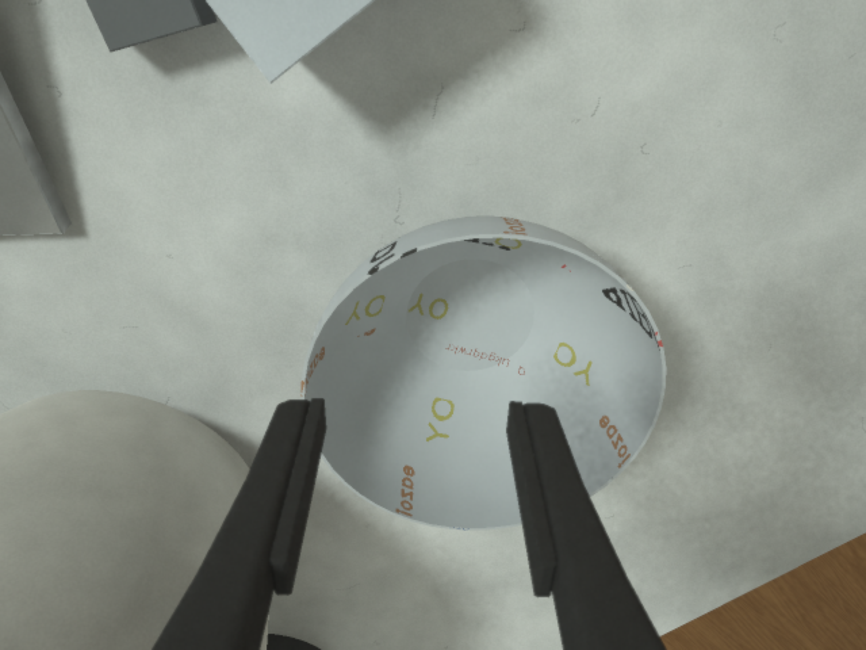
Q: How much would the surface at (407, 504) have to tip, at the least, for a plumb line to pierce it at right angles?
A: About 87°.
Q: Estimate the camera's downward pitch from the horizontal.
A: About 60°.
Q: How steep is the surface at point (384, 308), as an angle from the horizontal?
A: About 40°.
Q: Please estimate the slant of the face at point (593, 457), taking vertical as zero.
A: About 8°.
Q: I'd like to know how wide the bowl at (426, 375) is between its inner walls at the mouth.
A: About 11.1 cm.
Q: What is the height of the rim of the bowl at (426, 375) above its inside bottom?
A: About 5.5 cm.
